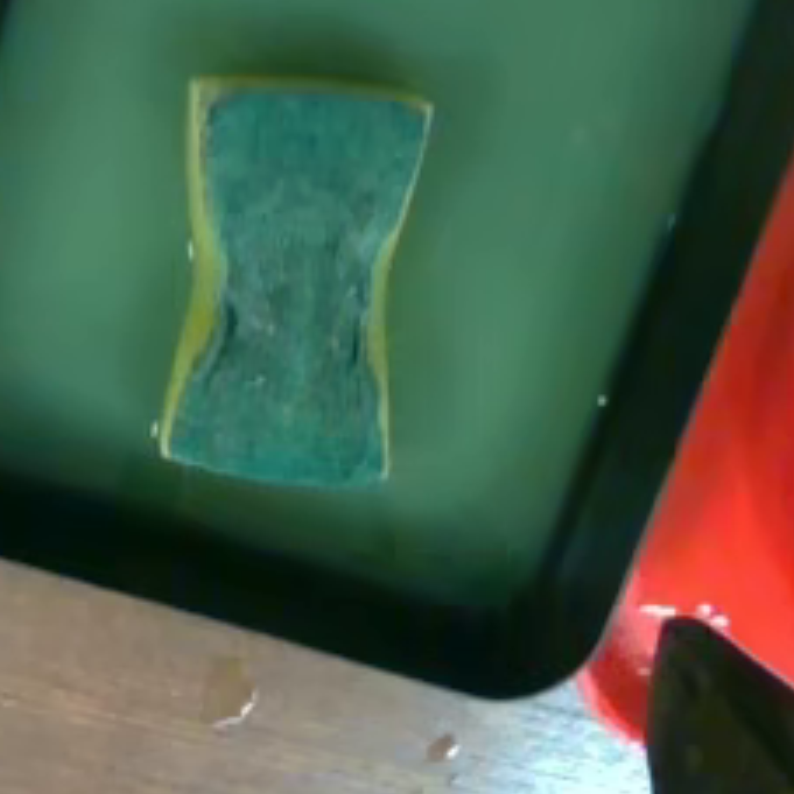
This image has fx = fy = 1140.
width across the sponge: 4.5 centimetres
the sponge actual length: 9.3 centimetres
